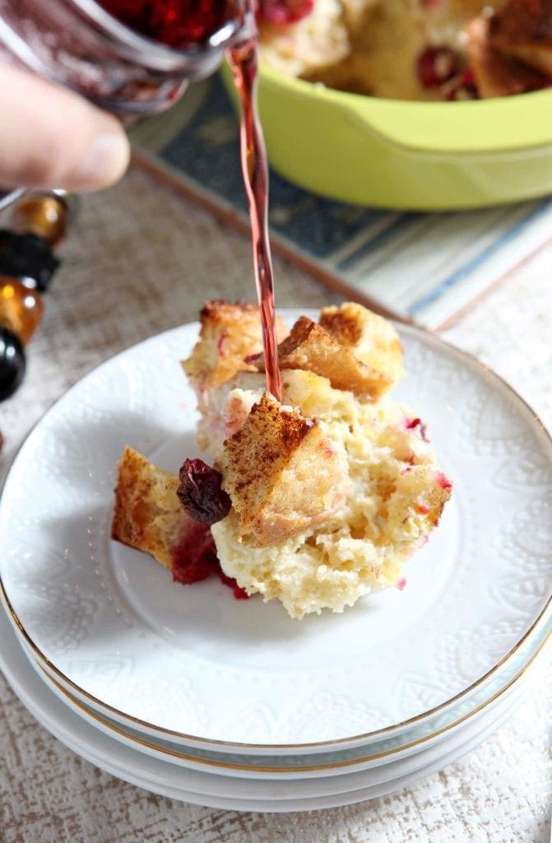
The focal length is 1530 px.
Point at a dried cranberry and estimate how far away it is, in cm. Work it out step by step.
Location: (202, 492)
Edge pixels: (187, 459), (216, 521)
Apparent size = sqrt((216 - 187)^2 + (521 - 459)^2) = 68 px
Real size ≈ 1.7 cm
Distance from the camera = focal length * real size / apparent size = 1530 * 1.7 / 68 = 38.2 cm
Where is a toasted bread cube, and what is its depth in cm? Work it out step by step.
Location: (281, 472)
Edge pixels: (266, 393), (291, 534)
Apparent size = sqrt((291 - 266)^2 + (534 - 393)^2) = 143 px
Real size ≈ 3.6 cm
Distance from the camera = focal length * real size / apparent size = 1530 * 3.6 / 143 = 38.5 cm
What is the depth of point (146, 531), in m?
0.411
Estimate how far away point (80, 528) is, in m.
0.425
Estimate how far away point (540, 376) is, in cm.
50.7
